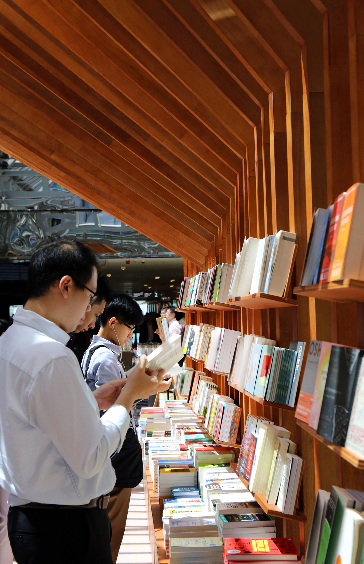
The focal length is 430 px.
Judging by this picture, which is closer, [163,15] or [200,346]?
[163,15]

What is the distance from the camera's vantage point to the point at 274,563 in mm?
2014

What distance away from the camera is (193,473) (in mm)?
3318

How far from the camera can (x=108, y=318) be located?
3.27 m

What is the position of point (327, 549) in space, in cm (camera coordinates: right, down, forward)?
(45, 84, 136)

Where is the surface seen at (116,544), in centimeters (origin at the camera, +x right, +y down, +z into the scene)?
(-47, 187, 308)

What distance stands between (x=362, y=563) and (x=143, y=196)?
4.20 metres

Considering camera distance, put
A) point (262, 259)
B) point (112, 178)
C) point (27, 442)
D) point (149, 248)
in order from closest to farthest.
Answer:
point (27, 442), point (262, 259), point (112, 178), point (149, 248)

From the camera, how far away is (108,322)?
326 centimetres

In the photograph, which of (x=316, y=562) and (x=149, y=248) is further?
(x=149, y=248)

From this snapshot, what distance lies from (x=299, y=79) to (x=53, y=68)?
2.70 metres

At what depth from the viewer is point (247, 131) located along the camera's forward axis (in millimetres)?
2922

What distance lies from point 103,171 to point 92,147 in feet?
1.14

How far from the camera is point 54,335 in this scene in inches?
60.4

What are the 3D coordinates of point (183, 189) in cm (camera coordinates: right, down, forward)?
(2, -90, 422)

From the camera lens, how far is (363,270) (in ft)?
4.20

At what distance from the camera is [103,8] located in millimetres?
2807

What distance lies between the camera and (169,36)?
8.00ft

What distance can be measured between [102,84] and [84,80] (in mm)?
154

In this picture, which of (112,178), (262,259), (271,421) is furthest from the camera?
(112,178)

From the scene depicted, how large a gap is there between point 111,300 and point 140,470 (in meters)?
1.21

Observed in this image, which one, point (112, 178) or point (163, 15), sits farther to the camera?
point (112, 178)

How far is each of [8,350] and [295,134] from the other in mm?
1636
